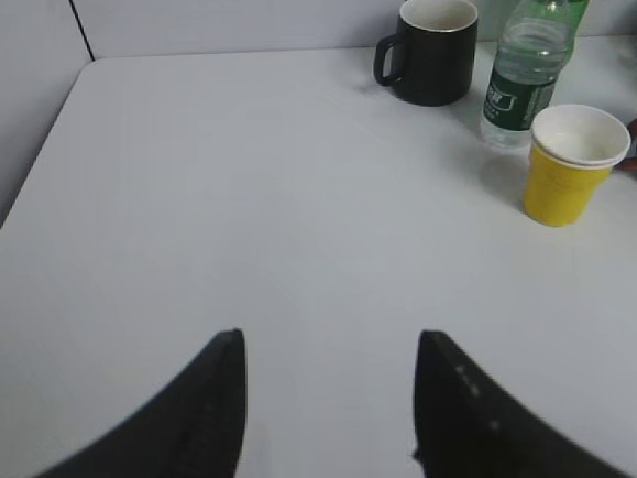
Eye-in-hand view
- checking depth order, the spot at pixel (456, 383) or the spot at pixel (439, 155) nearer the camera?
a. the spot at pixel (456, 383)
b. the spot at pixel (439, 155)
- a
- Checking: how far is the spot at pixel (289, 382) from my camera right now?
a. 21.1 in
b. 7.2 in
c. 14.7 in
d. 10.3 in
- c
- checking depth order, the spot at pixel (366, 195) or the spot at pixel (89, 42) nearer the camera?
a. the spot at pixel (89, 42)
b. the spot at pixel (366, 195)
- b
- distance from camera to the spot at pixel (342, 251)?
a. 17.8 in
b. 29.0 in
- a
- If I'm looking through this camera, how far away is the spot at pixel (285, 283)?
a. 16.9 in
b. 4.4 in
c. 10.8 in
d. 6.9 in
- a
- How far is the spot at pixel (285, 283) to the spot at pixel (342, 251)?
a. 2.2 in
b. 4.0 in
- a
